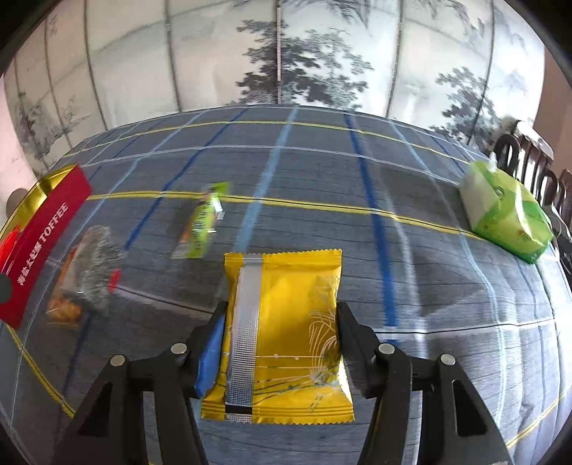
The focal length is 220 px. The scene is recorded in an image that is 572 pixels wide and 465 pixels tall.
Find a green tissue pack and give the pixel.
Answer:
[508,215]

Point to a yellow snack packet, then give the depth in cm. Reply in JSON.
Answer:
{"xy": [286, 286], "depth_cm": 11.1}

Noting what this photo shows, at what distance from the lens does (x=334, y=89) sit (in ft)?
2.340

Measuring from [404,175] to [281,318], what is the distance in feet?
0.760

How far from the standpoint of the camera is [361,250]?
154mm

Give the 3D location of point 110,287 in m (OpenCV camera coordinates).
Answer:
(-0.127, 0.030, 0.125)

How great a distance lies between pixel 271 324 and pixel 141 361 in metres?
0.060

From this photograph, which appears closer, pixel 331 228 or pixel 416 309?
pixel 416 309

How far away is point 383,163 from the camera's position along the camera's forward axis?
0.244 meters

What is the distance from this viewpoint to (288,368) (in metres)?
0.084

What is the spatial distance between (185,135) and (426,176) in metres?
0.373

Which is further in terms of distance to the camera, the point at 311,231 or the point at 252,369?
the point at 311,231

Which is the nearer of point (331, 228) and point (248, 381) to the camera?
point (248, 381)

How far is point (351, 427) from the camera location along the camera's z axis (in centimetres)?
8.0

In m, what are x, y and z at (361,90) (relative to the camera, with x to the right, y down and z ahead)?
(0.336, -0.660, 0.708)

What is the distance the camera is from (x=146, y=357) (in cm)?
10.2

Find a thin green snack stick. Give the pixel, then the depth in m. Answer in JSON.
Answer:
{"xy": [202, 222], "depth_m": 0.153}

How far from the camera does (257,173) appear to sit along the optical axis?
0.219 m

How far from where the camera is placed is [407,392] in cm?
4.9

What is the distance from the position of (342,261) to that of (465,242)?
0.140 m
